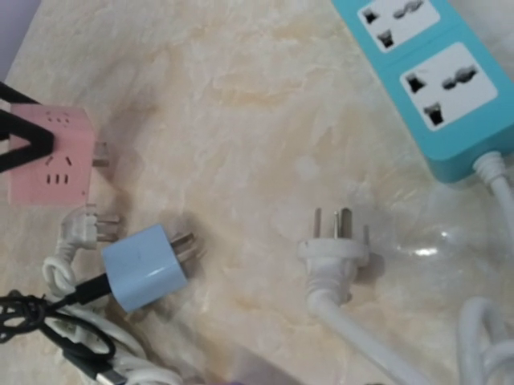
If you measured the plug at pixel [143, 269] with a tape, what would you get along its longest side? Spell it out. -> Two inches
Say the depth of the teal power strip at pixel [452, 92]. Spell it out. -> Six inches
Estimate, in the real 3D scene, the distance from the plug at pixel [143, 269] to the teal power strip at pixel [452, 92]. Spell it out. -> Seven inches
